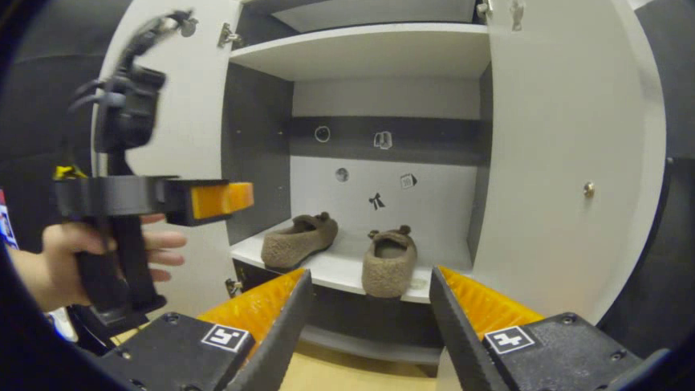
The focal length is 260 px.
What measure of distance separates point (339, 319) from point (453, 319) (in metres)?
0.521

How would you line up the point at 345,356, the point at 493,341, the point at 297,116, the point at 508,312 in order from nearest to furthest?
the point at 493,341 < the point at 508,312 < the point at 345,356 < the point at 297,116

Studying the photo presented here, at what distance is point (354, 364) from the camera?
50.0 centimetres

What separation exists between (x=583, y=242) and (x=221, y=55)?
0.581 metres

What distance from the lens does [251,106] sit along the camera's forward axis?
0.526 m

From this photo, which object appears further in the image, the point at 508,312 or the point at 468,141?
the point at 468,141

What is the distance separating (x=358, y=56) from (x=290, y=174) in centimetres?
42.3

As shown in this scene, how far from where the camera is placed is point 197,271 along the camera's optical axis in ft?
1.345

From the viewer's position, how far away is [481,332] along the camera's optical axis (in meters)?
0.077

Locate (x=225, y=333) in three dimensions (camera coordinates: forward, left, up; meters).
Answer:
(0.073, 0.045, -0.058)

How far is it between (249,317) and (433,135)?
1.872ft

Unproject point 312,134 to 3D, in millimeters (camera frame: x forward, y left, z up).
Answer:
(675, 97, 186)

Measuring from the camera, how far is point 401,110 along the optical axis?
0.577m

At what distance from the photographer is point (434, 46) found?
1.076 ft

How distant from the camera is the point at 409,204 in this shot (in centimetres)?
61.8

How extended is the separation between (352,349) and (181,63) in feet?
2.221

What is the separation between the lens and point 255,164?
1.895 ft

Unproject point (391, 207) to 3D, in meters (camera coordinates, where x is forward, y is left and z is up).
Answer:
(0.637, -0.109, -0.035)

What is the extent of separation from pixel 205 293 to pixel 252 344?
0.462 metres

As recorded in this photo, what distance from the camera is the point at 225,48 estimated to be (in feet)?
1.275

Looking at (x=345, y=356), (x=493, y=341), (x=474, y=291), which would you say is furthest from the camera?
(x=345, y=356)

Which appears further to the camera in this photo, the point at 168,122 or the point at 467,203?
the point at 467,203

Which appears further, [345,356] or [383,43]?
[345,356]
